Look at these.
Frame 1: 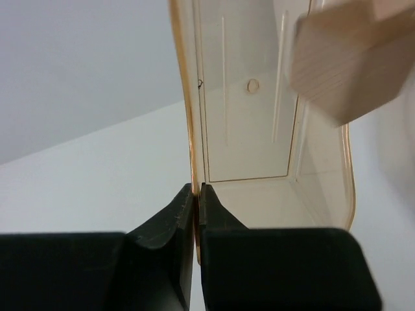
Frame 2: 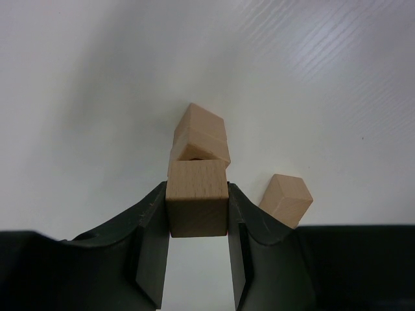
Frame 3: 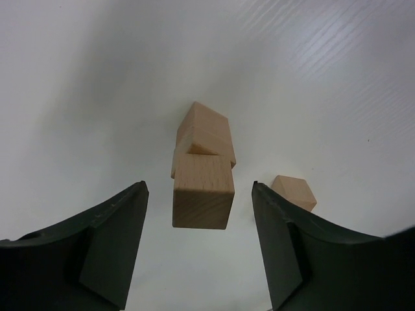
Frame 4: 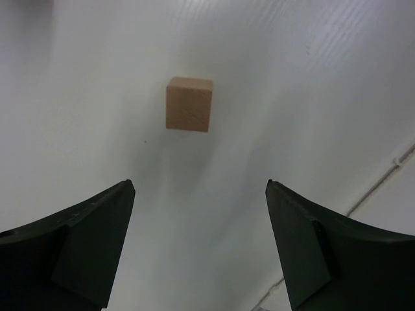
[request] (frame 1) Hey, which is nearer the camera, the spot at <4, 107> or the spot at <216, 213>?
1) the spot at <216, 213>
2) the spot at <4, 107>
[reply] 1) the spot at <216, 213>
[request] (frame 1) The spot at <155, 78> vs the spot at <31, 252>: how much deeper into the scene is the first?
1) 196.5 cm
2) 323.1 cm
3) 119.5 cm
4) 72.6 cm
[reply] 4) 72.6 cm
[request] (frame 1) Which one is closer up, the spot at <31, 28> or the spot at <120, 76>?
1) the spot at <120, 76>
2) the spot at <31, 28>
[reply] 2) the spot at <31, 28>
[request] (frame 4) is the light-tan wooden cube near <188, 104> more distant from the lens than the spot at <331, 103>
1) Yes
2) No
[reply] 2) No
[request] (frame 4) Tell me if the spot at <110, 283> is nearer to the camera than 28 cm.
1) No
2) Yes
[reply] 2) Yes
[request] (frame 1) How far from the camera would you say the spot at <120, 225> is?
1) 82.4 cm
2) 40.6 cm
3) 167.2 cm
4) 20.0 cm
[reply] 1) 82.4 cm
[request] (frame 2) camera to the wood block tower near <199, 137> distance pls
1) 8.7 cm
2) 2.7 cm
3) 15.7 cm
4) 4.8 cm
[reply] 3) 15.7 cm
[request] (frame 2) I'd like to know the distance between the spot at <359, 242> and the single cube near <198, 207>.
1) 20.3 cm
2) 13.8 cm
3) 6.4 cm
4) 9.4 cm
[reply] 4) 9.4 cm
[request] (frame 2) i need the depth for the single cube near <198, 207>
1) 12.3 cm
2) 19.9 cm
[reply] 1) 12.3 cm
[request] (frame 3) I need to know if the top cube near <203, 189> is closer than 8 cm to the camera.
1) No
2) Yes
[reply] 1) No
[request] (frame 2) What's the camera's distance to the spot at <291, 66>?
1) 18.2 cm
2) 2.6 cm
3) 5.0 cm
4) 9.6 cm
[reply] 1) 18.2 cm
